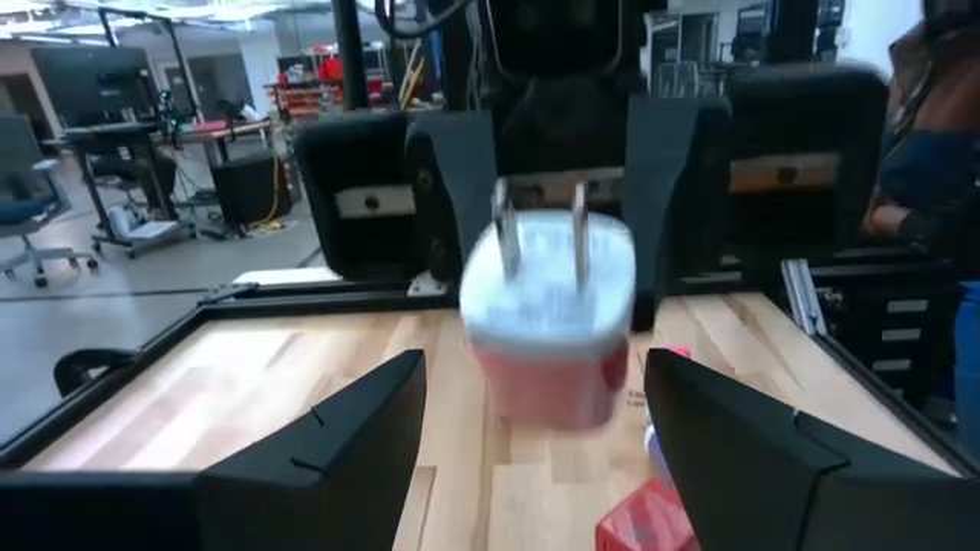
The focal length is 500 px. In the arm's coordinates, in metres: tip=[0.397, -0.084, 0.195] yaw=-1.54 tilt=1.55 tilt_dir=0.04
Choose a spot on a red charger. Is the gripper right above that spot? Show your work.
Red charger: pixel (648, 525)
Going straight down, the gripper lands at: (540, 366)
Offset right in the image ≈ 0.066 m
Offset up in the image ≈ 0.120 m (measured parallel to the ground, though from here the point appears below the landing spot)
Image right, in the arm's axes = (cos(yaw), sin(yaw)) = (cos(-1.54), sin(-1.54)) = (0.031, -1.000)
Image up, in the arm's axes = (-sin(yaw), cos(yaw)) = (1.000, 0.031)
Move = offset right × image right + offset up × image up = 0.066 × (0.031, -1.000) + 0.120 × (1.000, 0.031) = (0.122, -0.062) m
Target = tip + move = (0.397, -0.084) + (0.122, -0.062) = (0.519, -0.146) m
Length of the move = √(0.122² + (-0.062)²) = 0.137 m
Lined up (within 0.02 m)? 0.137 ≥ 0.02, so no
